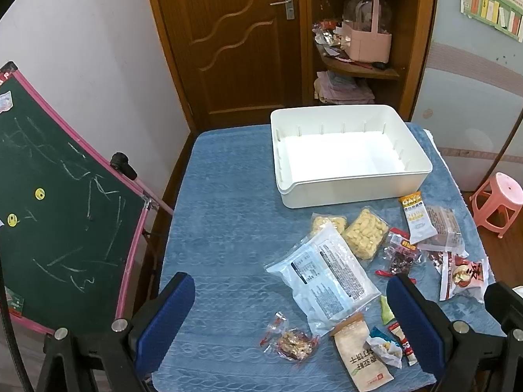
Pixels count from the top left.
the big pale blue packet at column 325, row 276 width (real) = 11.7 cm
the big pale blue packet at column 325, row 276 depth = 35.3 cm
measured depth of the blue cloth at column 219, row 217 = 47.9 cm
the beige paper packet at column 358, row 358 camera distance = 29.5 cm
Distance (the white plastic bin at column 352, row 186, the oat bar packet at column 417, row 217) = 13.6 cm
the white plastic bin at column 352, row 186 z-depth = 42.7 cm
